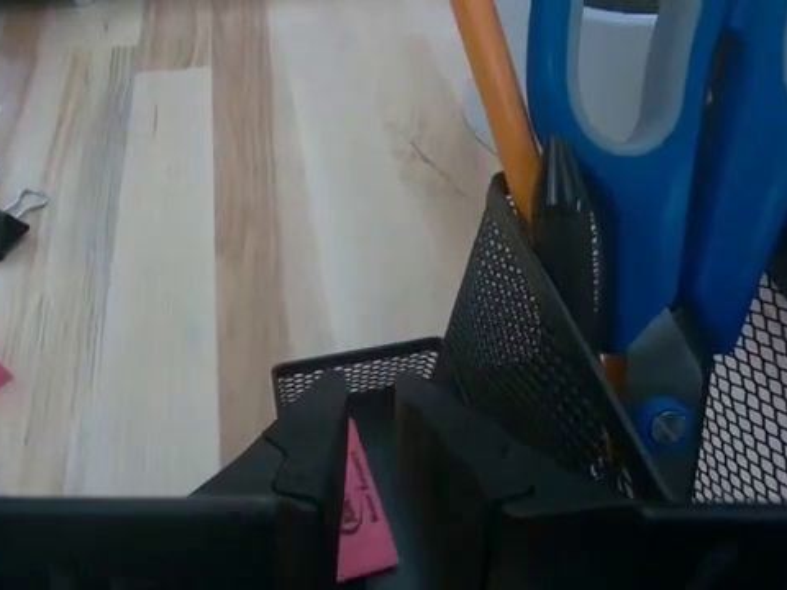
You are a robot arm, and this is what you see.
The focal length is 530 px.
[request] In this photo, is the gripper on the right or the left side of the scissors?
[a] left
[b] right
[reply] a
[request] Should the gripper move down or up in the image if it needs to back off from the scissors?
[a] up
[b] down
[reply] b
